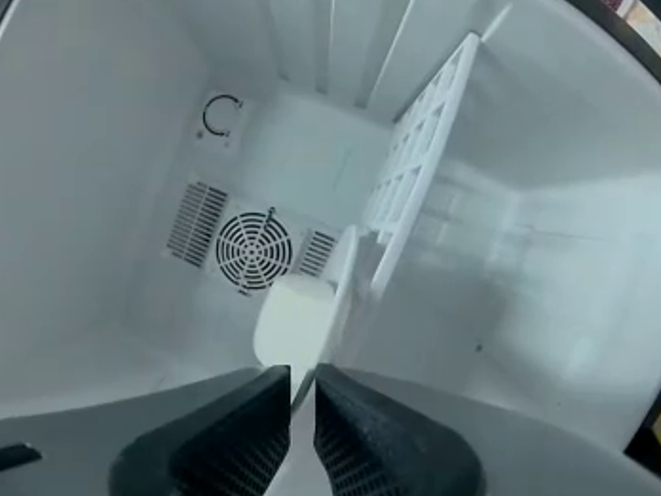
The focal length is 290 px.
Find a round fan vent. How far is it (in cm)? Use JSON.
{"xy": [253, 249], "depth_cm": 29.2}
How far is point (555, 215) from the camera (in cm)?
21.0
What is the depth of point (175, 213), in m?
0.305
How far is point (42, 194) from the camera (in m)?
0.168
